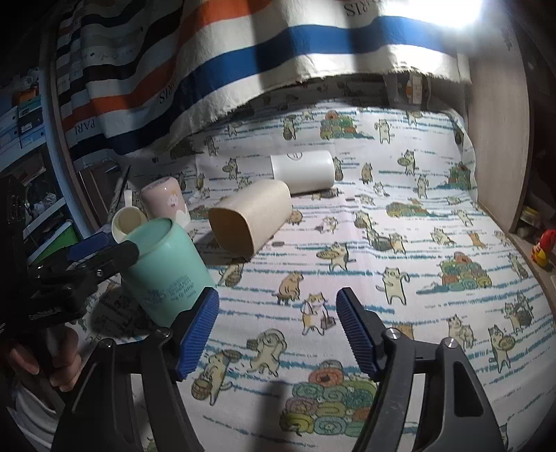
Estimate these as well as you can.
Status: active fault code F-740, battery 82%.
> Q: distance between the white cup at x=302, y=170 and the pink cup at x=167, y=202? No need to be exact. Spell it out.
Twenty-four centimetres
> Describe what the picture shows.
An open black gripper faces a table covered with a cat-patterned cloth, with several cups in different colours on it and a striped fabric hanging behind.
> Does the gap between the lens and the tan cup at x=250, y=216 exceed 40 centimetres?
No
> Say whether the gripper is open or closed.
The gripper is open.
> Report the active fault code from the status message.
F-740
> Distance of the pink cup at x=167, y=202 from the lens? No need to be exact. Spell it out.
Thirty-four centimetres
